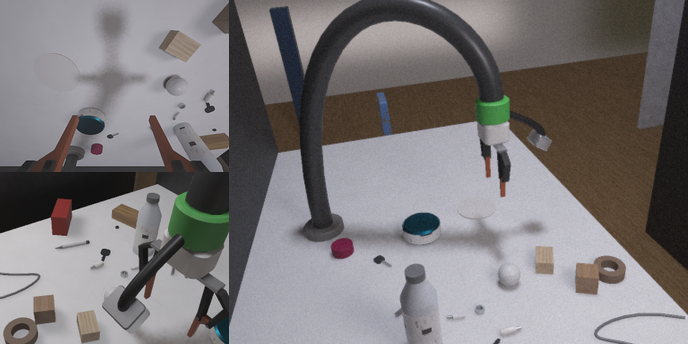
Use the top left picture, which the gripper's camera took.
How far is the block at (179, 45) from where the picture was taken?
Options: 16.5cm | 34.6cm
16.5cm
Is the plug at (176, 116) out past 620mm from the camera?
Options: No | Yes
No
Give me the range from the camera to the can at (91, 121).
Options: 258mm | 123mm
258mm
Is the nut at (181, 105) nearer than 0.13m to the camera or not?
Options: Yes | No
No
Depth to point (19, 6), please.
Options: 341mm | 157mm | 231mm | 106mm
157mm
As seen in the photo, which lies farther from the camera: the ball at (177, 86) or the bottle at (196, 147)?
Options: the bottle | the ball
the bottle
